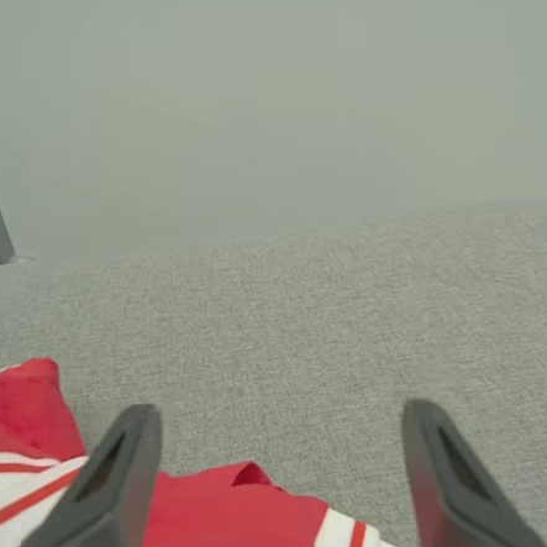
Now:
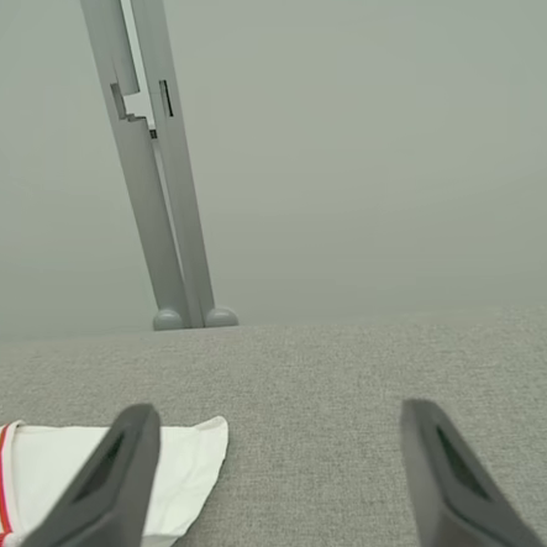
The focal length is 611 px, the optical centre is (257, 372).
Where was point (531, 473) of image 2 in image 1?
[286, 380]
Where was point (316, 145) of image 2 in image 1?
[100, 63]
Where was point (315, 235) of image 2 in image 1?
[113, 166]
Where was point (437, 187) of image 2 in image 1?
[235, 109]
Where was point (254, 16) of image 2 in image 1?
out of view
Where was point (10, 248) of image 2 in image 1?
out of view
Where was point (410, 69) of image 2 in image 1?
out of view
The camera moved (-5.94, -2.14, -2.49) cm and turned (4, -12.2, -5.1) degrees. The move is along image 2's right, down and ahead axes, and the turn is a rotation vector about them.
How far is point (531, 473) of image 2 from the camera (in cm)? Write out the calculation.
In image 1: (286, 380)
Lens distortion: small
Corrected for the turn = (286, 380) rotated by (-4, 12.2, 5.1) degrees = (417, 432)
Disparity in x = 417 - 531 = -114 px
Pixels from centre = 417 - 257 = 160 px
Depth = (focal length * move right - pixels from centre * move ahead) / disparity = (611 * (-5.94) - 160 * (-2.49)) / (-114) = (-3629.34 - (-398.4)) / (-114) = -3230.94 / (-114) = 28.3 cm
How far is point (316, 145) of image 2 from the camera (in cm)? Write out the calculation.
In image 1: (100, 63)
Lens distortion: small
Corrected for the turn = (100, 63) rotated by (-4, 12.2, 5.1) degrees = (260, 116)
Disparity in x = 260 - 316 = -56 px
Pixels from centre = 260 - 257 = 3 px
Depth = (focal length * move right - pixels from centre * move ahead) / disparity = (611 * (-5.94) - 3 * (-2.49)) / (-56) = (-3629.34 - (-7.47)) / (-56) = -3621.87 / (-56) = 64.7 cm
